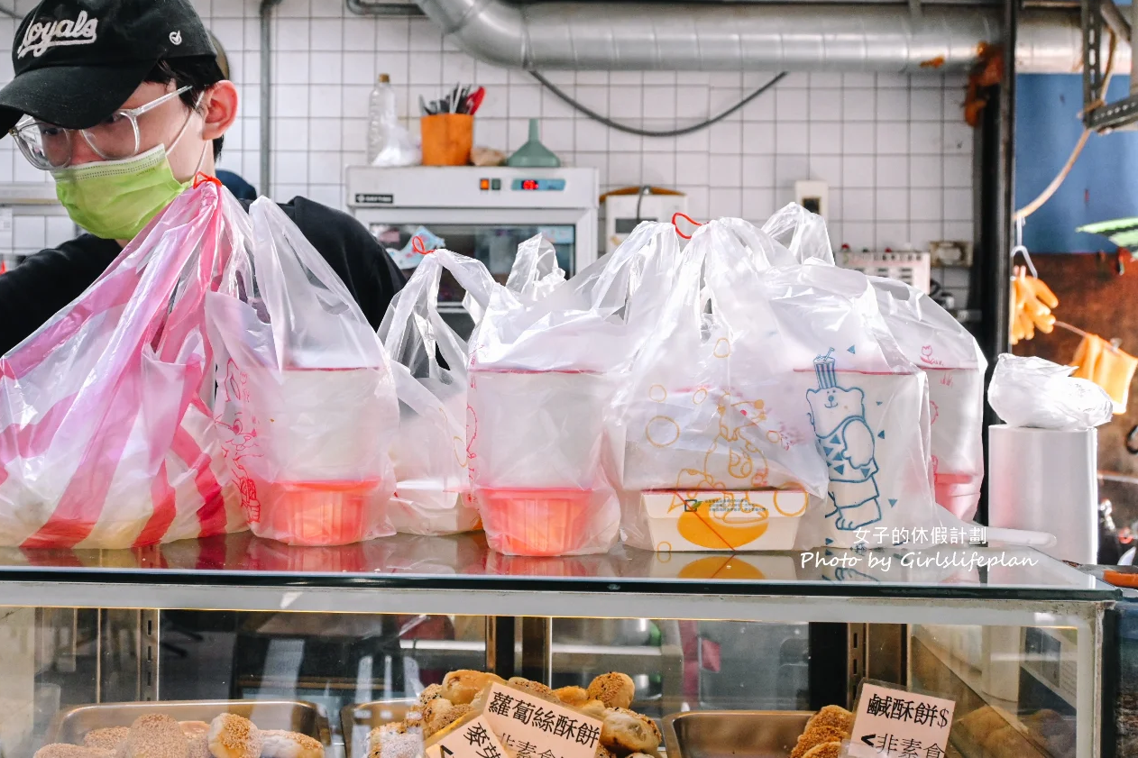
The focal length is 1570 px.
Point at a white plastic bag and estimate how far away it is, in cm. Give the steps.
Pixel: (302, 395)
Edge pixels: (265, 197), (331, 543)
Size in the image = sqrt((331 - 265)**2 + (543 - 197)**2) = 352 px
Actual size ~ 33.4 cm
Depth = focal length * actual size / size in the image = 1570 * 33.4 / 352 = 149.0 cm
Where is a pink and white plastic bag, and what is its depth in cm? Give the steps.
Pixel: (110, 403)
Edge pixels: (10, 545), (240, 207)
Size in the image = sqrt((240 - 10)**2 + (545 - 207)**2) = 409 px
Actual size ~ 39.2 cm
Depth = focal length * actual size / size in the image = 1570 * 39.2 / 409 = 150.5 cm
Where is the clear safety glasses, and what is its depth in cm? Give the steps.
Pixel: (97, 136)
Edge pixels: (19, 150), (191, 86)
Size in the image = sqrt((191 - 19)**2 + (150 - 86)**2) = 184 px
Actual size ~ 21.6 cm
Depth = focal length * actual size / size in the image = 1570 * 21.6 / 184 = 184.3 cm
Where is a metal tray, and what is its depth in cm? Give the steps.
Pixel: (192, 711)
Edge pixels: (52, 721), (322, 716)
Size in the image = sqrt((322 - 52)**2 + (721 - 716)**2) = 270 px
Actual size ~ 26.7 cm
Depth = focal length * actual size / size in the image = 1570 * 26.7 / 270 = 155.3 cm
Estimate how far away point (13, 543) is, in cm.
147.3
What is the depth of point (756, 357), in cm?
148.5
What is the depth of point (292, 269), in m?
1.55
